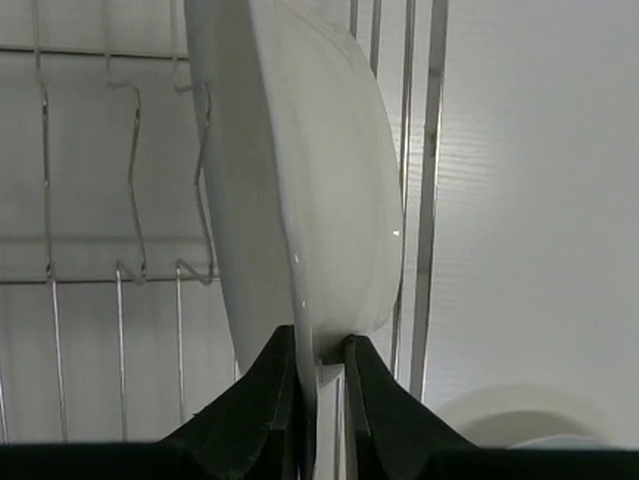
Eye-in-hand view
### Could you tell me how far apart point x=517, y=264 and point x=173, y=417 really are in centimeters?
22.6 centimetres

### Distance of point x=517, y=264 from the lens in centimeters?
35.5 centimetres

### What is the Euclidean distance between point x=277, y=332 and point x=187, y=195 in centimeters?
18.6 centimetres

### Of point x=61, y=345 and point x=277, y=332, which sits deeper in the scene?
point x=61, y=345

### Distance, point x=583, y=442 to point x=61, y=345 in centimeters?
34.0 centimetres

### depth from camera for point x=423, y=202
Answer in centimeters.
33.5 centimetres

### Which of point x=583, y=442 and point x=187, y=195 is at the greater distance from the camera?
point x=583, y=442

